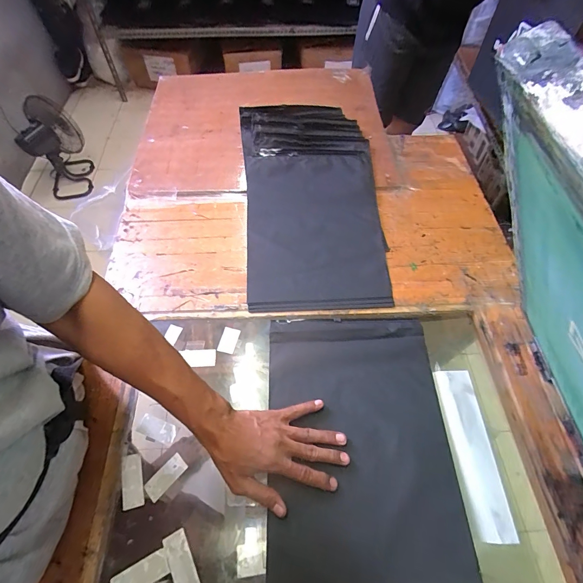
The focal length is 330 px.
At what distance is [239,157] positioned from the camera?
2.365 feet

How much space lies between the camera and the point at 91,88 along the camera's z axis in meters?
1.939

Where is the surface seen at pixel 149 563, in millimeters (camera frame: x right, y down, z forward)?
(-166, 319, 386)

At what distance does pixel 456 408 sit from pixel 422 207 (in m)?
0.392

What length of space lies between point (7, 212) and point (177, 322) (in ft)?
0.995

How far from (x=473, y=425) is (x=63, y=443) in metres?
0.540

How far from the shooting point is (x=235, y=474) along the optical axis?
0.404 meters

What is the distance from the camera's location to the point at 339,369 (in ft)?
1.631

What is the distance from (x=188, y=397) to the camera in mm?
406

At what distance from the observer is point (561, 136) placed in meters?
0.162

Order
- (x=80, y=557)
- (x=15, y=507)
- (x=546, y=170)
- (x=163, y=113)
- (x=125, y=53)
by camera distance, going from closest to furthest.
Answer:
1. (x=546, y=170)
2. (x=15, y=507)
3. (x=80, y=557)
4. (x=163, y=113)
5. (x=125, y=53)

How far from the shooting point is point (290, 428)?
440 millimetres

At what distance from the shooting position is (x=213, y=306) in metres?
0.557

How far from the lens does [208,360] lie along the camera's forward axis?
520 mm

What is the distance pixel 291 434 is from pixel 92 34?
2305 millimetres

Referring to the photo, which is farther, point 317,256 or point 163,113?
point 163,113

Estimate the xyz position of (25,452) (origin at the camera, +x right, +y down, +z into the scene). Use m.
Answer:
(-0.247, 0.149, 0.306)

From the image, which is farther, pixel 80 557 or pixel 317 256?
pixel 317 256

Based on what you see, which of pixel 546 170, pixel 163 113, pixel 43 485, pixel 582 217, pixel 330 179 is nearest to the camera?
pixel 582 217

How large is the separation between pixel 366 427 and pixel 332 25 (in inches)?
78.27

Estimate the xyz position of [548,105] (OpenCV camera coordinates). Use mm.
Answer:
(135, -98, 174)

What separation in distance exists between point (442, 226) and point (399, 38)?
0.816 m

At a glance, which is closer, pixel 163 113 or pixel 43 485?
pixel 43 485
